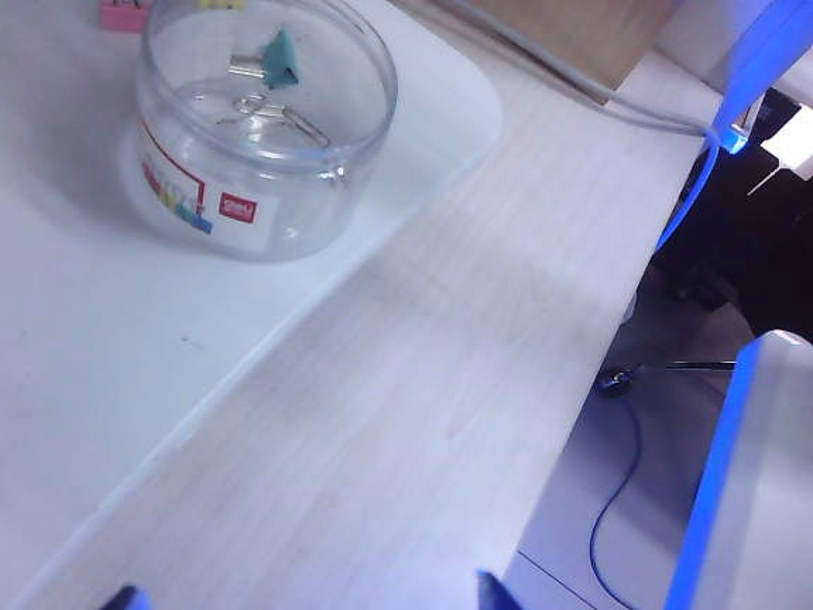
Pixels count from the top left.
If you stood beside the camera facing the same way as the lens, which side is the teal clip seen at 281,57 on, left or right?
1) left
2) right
1) left
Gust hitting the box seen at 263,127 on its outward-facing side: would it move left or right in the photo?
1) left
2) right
2) right
